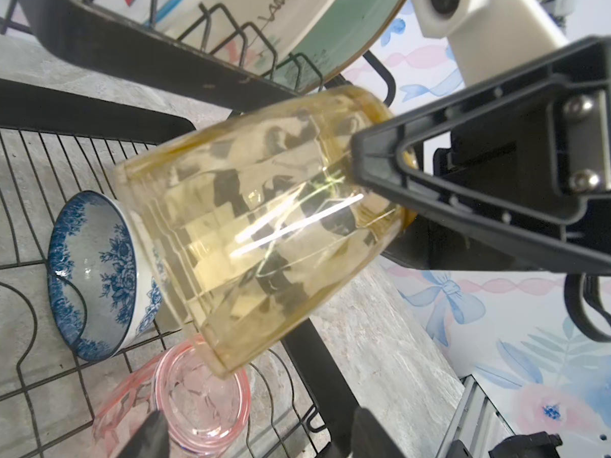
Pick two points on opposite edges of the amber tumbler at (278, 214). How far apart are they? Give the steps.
Actual span ≈ 6.8 cm
Edge pixels: (237, 116), (318, 307)
Apparent span = √((318 - 237)² + (307 - 116)²) = 207 px
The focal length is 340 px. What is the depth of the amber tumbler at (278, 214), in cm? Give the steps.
Distance = focal length × actual span / apparent span = 340 × 6.8 / 207 = 11.2 cm
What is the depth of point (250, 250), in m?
0.106
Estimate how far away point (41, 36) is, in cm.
10.0
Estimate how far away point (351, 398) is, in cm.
34.3
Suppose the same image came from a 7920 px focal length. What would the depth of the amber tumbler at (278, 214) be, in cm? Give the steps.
Distance = focal length × actual span / apparent span = 7920 × 6.8 / 207 = 260.2 cm
